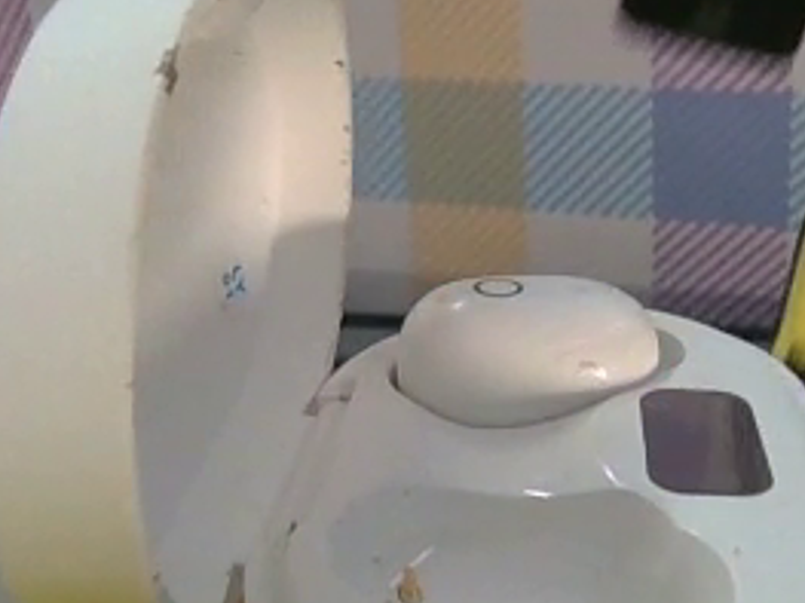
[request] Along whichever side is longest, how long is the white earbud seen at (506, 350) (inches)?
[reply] 0.8 in
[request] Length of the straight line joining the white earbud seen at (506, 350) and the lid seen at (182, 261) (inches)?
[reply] 0.9 in
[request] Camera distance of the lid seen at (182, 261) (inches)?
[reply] 3.2 in
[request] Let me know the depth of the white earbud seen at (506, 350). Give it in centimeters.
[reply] 8.7 cm
